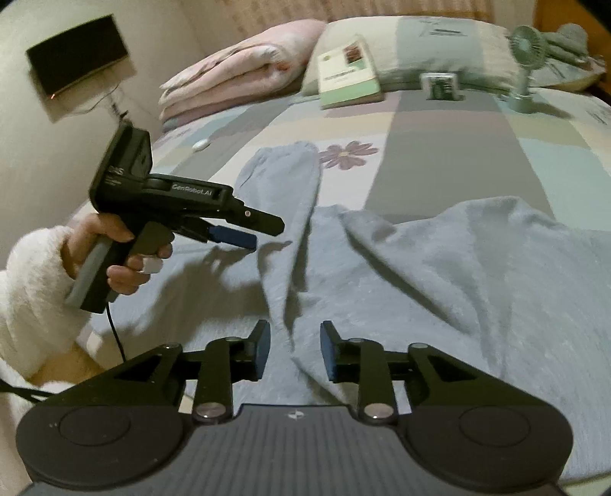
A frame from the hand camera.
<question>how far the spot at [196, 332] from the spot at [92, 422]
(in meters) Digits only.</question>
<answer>0.248</answer>
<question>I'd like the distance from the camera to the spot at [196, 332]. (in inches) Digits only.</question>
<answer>11.0</answer>
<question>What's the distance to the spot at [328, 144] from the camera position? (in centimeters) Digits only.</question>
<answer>49.8</answer>
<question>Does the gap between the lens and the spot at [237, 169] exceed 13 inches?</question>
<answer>Yes.</answer>
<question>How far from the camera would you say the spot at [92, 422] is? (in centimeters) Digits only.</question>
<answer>4.3</answer>
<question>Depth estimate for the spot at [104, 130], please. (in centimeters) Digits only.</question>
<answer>138.8</answer>
